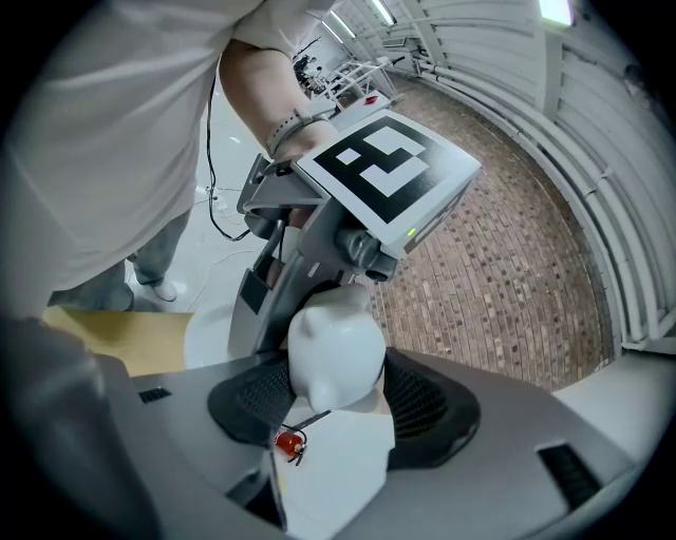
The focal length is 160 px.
The distance between the lens and point (464, 328) is 92.8 cm.
From the look of it, point (482, 313) is 87.6 cm from the camera.
The distance between the lens and point (468, 301) is 95.6 cm.
From the lens, point (486, 235) is about 95.4 cm away.
In this image, the depth of point (416, 267) is roughly 125.1 cm.
Going straight from point (464, 328) to point (476, 185) covers 121.0 cm.
